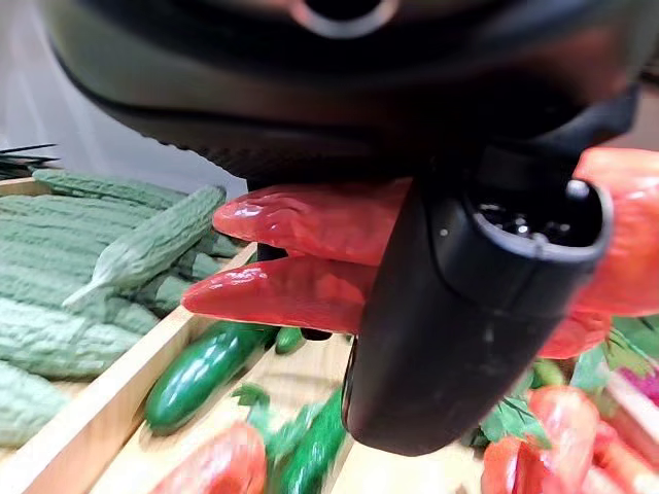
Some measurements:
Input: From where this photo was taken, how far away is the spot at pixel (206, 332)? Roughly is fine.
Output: about 25 centimetres
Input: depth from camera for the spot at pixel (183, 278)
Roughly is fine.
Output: about 32 centimetres
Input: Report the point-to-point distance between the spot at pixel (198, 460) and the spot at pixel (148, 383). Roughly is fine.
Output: about 6 centimetres
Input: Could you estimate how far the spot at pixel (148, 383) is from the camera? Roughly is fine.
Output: about 20 centimetres
